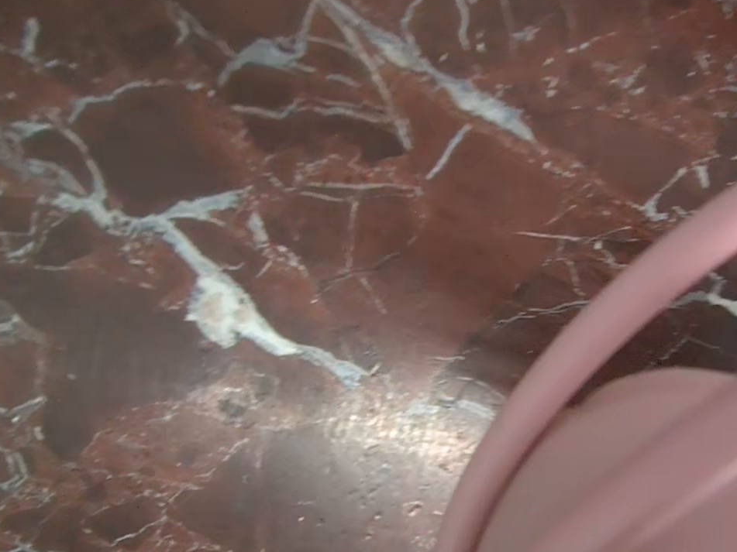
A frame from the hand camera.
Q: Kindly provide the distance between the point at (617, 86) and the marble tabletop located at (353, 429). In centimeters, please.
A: 15.4 cm
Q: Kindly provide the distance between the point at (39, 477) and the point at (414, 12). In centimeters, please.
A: 20.6 cm
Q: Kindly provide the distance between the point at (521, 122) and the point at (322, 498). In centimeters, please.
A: 15.7 cm
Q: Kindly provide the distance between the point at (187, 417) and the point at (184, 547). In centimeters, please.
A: 5.5 cm
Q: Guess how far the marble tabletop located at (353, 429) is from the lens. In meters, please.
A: 0.207 m
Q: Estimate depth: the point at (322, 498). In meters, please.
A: 0.214 m
